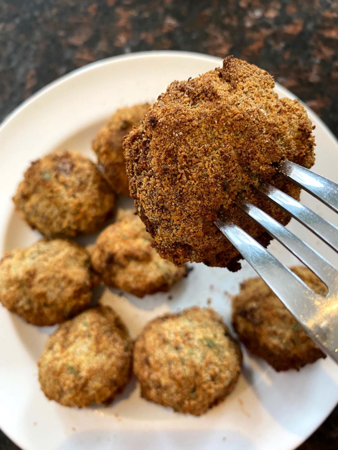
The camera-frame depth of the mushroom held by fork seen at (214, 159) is 0.119 metres.
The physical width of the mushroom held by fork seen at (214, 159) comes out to 0.049 metres.
